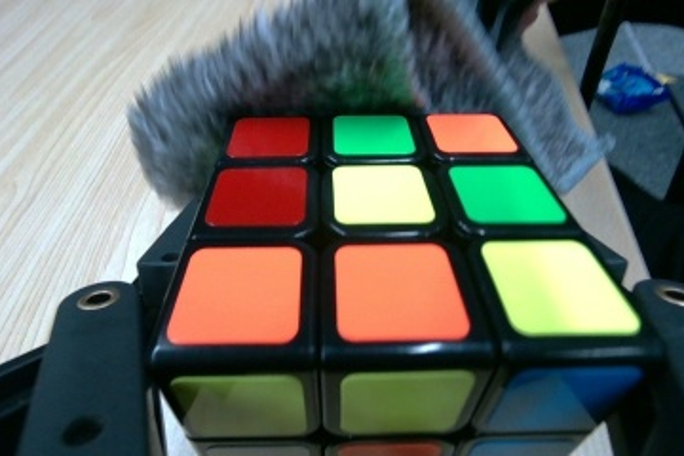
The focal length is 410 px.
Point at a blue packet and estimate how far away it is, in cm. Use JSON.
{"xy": [631, 86], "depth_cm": 119.2}
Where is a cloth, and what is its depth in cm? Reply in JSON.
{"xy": [312, 65], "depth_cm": 10.1}
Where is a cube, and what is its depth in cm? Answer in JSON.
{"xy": [388, 247], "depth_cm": 7.2}
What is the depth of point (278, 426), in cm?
6.9
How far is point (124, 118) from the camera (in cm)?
29.4
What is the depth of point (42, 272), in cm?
21.8
